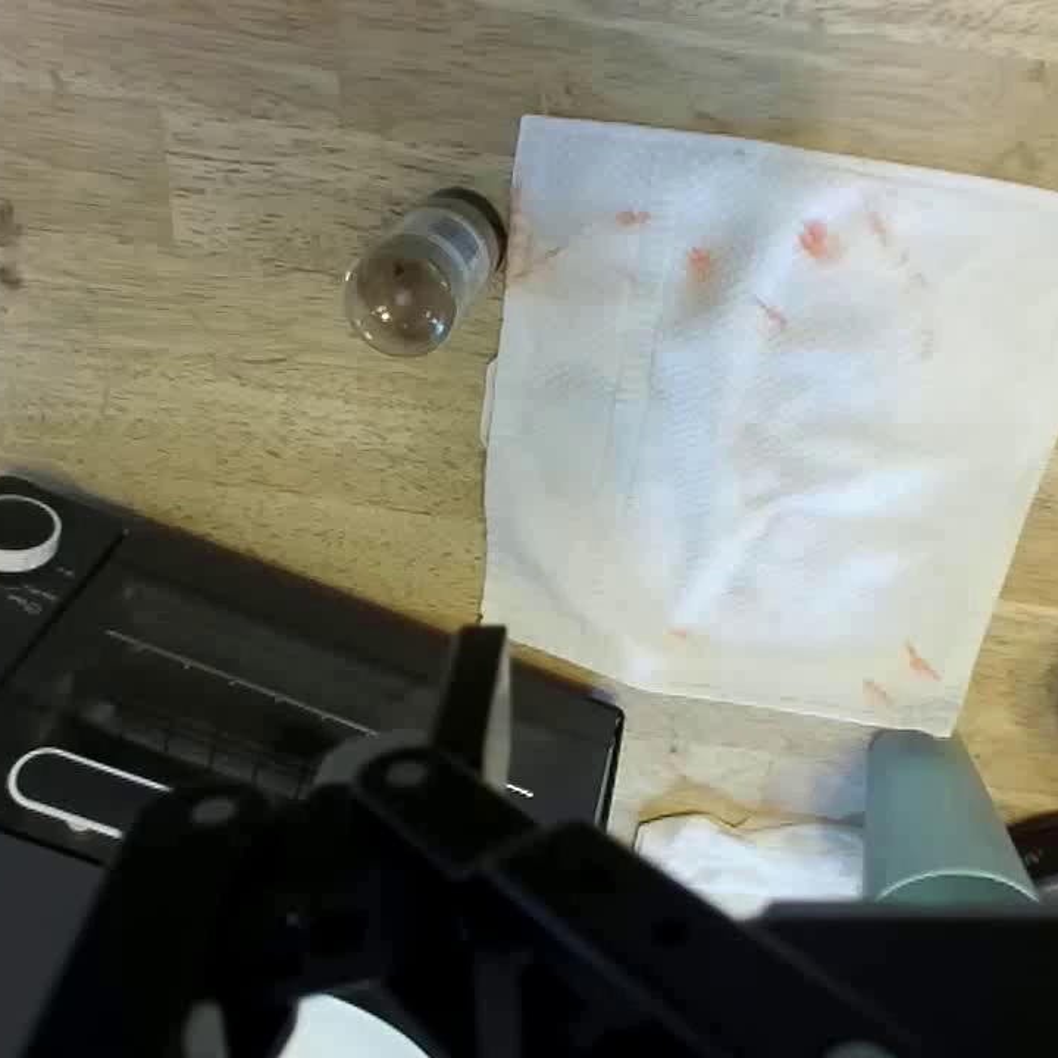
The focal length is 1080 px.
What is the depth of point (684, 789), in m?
0.666
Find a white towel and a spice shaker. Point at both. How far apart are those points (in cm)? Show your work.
White towel: pixel (798, 328), depth ≈ 50.4 cm
Spice shaker: pixel (419, 274), depth ≈ 40.7 cm
Difference in the image plane ≈ 16.1 cm
Depth difference = 50.4 - 40.7 = 9.7 cm
Straight-line distance = √(difference in the image plane² + depth difference²) = √(16.1² + 9.7²) = 18.8 cm
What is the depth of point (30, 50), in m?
0.486
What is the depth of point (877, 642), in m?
0.591
